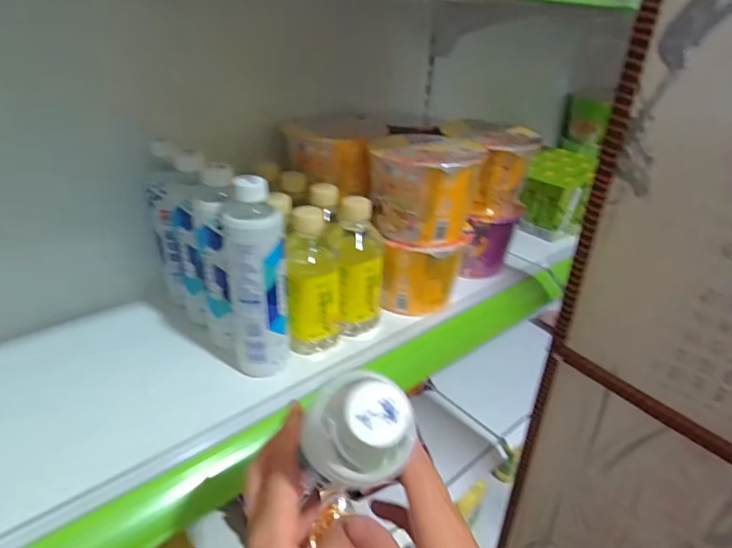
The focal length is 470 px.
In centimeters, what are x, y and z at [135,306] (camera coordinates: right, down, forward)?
(-33.2, 4.7, 67.6)

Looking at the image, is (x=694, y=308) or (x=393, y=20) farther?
(x=393, y=20)

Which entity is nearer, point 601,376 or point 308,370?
point 308,370

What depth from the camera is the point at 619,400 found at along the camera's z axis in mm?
672

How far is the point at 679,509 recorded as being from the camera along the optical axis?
2.147 ft

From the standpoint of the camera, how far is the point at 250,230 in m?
0.44

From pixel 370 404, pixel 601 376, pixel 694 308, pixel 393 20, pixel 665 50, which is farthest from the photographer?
pixel 393 20

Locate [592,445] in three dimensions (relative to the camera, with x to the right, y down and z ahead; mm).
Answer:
(356, 271, 737)

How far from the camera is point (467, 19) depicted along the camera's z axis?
2.521 feet

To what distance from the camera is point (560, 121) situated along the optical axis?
1.17 m

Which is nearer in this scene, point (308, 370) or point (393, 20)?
point (308, 370)

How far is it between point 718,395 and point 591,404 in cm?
17.2

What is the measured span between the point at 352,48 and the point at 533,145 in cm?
48.7

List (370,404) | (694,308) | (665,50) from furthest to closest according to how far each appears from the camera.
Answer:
(694,308) → (665,50) → (370,404)

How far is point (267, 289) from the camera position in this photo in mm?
469

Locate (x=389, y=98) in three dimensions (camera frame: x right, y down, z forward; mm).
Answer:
(46, -350, 930)

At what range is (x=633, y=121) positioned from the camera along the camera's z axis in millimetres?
566

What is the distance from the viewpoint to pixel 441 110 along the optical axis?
90.0 centimetres

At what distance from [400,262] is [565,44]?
32.32 inches

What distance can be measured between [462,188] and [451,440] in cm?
61.7

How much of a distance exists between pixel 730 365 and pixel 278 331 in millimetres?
533

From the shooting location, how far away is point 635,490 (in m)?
0.70

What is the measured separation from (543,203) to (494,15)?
13.29 inches
